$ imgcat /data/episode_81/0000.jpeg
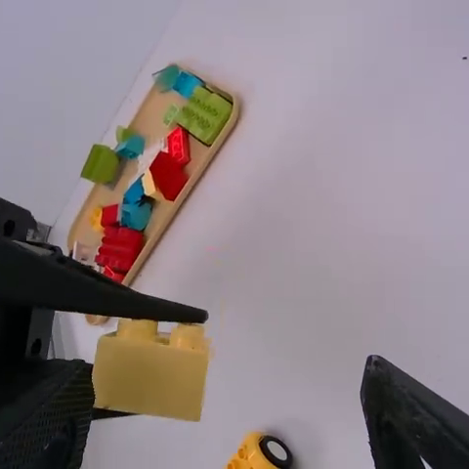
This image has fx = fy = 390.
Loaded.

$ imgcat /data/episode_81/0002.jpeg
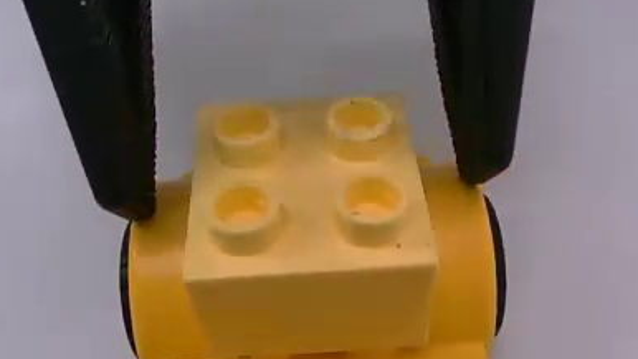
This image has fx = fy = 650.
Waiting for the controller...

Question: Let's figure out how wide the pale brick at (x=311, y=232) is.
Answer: The pale brick at (x=311, y=232): about 1.3 in.

